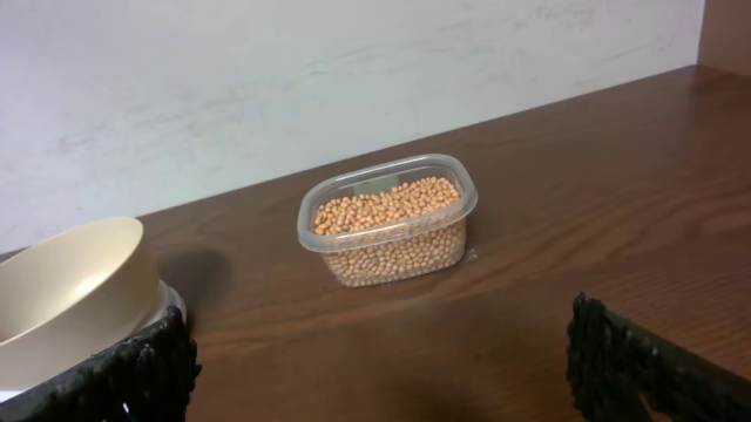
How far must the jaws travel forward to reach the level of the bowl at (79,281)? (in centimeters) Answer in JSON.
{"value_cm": 24.5}

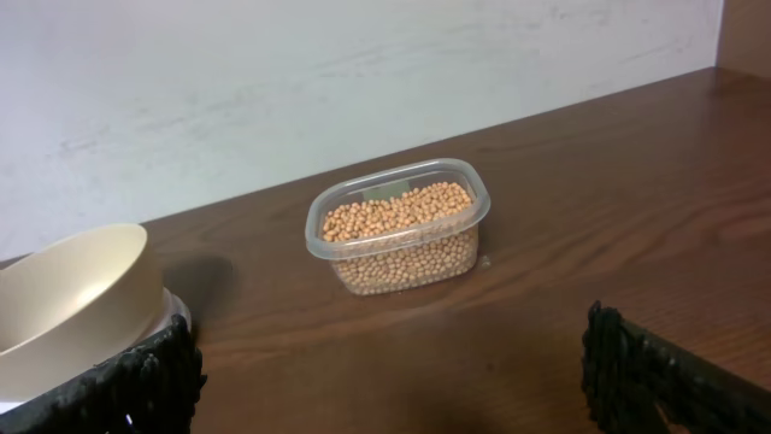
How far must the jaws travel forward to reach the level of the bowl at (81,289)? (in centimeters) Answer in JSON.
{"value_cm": 24.5}

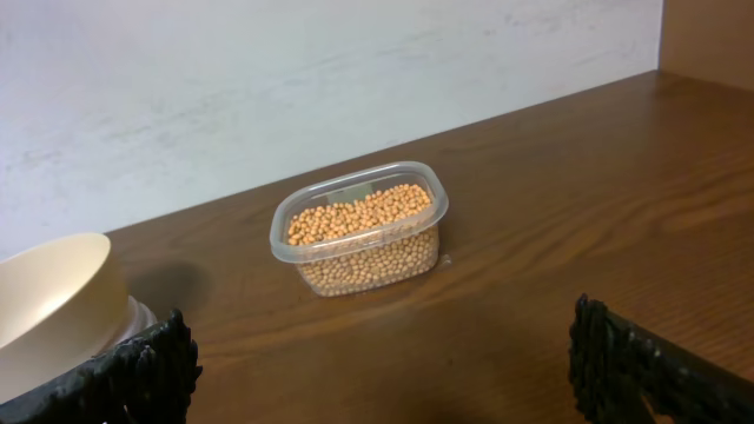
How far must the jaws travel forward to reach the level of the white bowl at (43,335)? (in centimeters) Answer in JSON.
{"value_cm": 12.6}

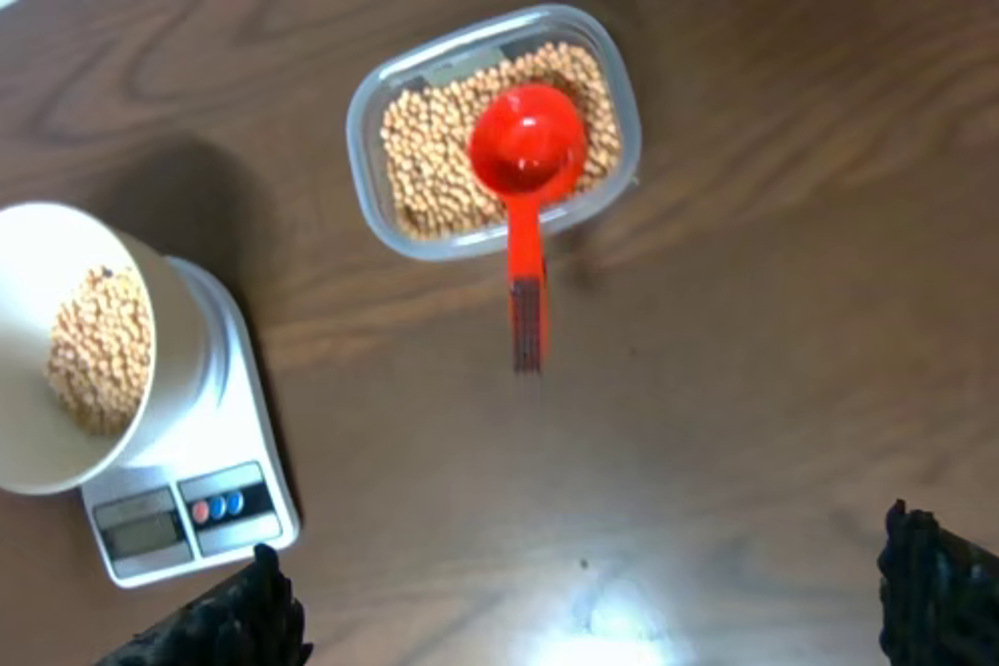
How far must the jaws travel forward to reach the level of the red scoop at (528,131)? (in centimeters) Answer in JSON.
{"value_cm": 30.8}

